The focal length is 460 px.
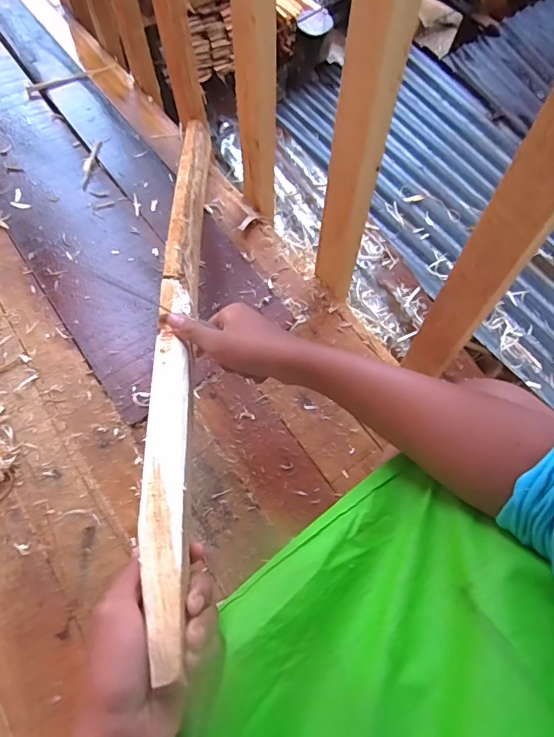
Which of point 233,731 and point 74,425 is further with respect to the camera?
point 74,425

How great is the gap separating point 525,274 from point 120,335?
1229 millimetres

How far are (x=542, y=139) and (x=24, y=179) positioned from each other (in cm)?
79.7

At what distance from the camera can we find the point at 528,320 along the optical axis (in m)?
1.343

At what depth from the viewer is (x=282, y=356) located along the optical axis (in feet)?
1.404

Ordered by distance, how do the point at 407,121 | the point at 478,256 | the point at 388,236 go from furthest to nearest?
the point at 407,121 > the point at 388,236 > the point at 478,256

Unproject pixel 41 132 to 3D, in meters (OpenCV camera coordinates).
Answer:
(-0.435, -0.437, 0.854)

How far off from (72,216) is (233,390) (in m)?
0.412

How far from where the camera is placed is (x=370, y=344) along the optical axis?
668 mm

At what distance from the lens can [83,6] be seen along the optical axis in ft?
3.191

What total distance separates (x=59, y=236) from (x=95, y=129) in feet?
0.852

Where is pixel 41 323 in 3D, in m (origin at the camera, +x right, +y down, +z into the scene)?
(-0.344, -0.065, 0.675)

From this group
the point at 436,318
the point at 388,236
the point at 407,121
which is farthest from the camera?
the point at 407,121

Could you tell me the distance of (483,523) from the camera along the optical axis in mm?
374

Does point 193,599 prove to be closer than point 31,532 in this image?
Yes

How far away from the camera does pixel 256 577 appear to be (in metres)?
0.359

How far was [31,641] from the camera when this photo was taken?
0.502 m

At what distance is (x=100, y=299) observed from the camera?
68.7 centimetres

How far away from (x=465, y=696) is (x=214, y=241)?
0.644 m

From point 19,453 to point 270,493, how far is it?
1.052 feet

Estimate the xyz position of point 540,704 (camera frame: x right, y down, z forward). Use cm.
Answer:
(16.7, 21.3, 29.4)

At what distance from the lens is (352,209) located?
1.865ft

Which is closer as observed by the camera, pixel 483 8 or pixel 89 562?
pixel 89 562
